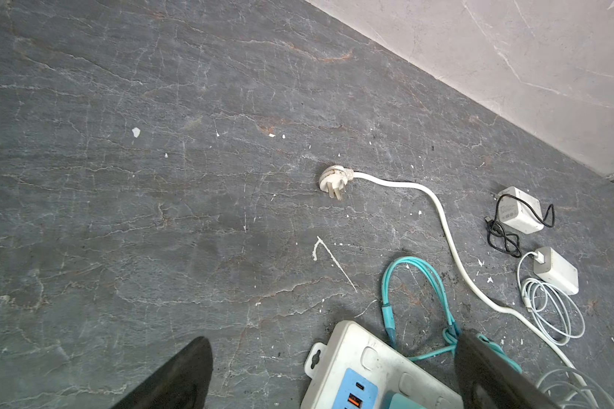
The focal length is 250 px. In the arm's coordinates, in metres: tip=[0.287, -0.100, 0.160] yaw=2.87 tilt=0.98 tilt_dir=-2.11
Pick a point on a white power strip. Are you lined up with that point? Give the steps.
White power strip: at (355, 351)
Where the gripper would land if it went straight down: (269, 349)
Offset right in the picture ≈ 0.069 m
Offset up in the picture ≈ -0.003 m
Picture right, in the arm's axes = (cos(yaw), sin(yaw)) = (cos(2.87), sin(2.87)) = (-0.963, 0.268)
Picture up, in the arm's axes = (-sin(yaw), cos(yaw)) = (-0.268, -0.963)
Move = offset right × picture right + offset up × picture up = 0.069 × (-0.963, 0.268) + (-0.003) × (-0.268, -0.963) = (-0.066, 0.021) m
New position = tip + move = (0.287, -0.100) + (-0.066, 0.021) = (0.221, -0.079) m
Distance to move = √((-0.066)² + 0.021²) = 0.069 m
Lined up (within 0.02 m)? 0.069 ≥ 0.02, so no
